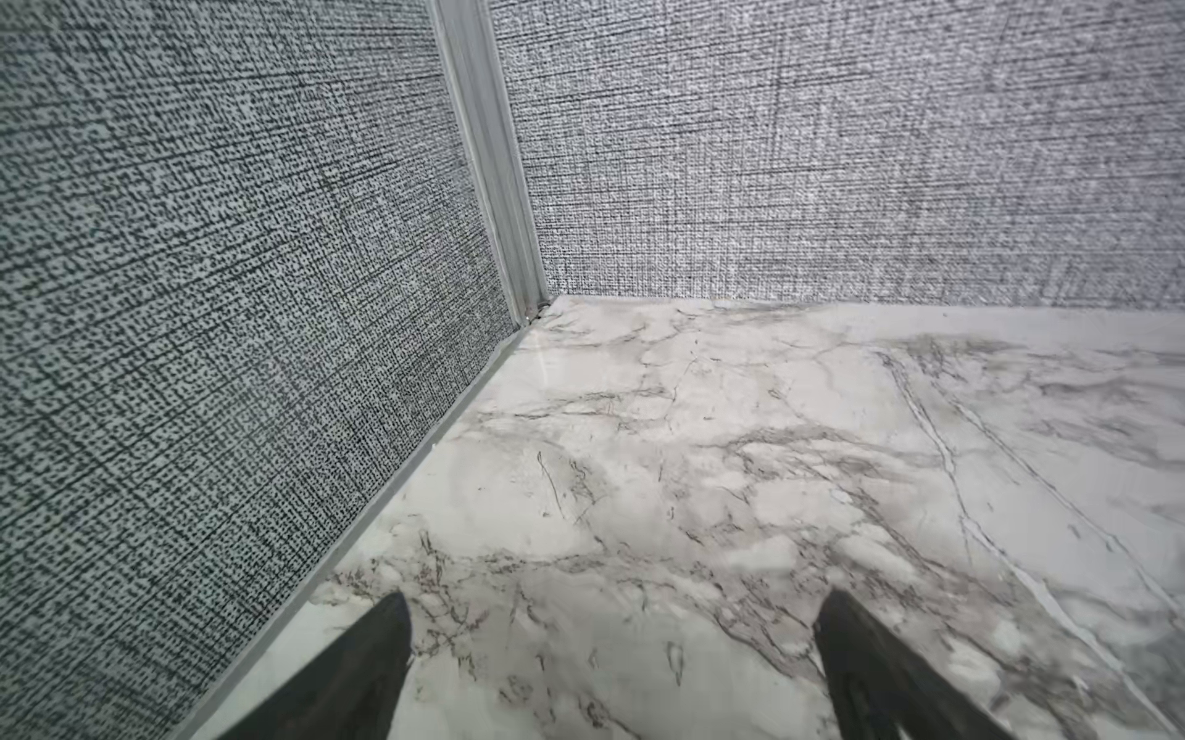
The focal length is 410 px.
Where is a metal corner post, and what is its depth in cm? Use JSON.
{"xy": [463, 24], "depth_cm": 40.5}
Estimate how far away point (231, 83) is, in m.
0.251
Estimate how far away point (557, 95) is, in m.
0.434
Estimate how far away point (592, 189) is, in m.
0.476
